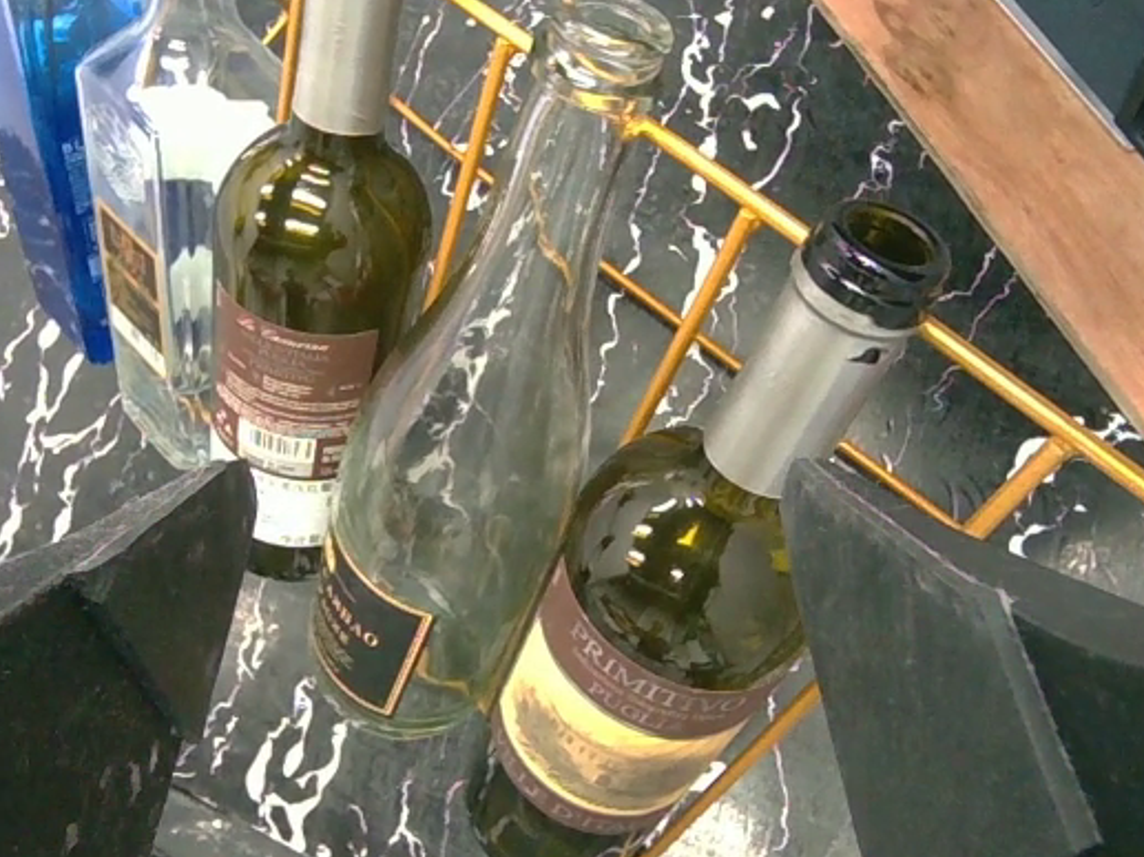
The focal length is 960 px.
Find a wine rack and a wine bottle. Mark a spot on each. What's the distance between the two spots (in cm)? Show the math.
Wine rack: pixel (1076, 441), depth ≈ 19.7 cm
Wine bottle: pixel (321, 213), depth ≈ 30.0 cm
Gap across the image ≈ 18.8 cm
Depth gap = 30.0 - 19.7 = 10.3 cm
Total distance = sqrt(gap across the image^2 + depth gap^2) = sqrt(18.8^2 + 10.3^2) = 21.4 cm
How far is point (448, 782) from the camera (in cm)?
42.1
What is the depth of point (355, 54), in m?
0.273
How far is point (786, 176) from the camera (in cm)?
44.4
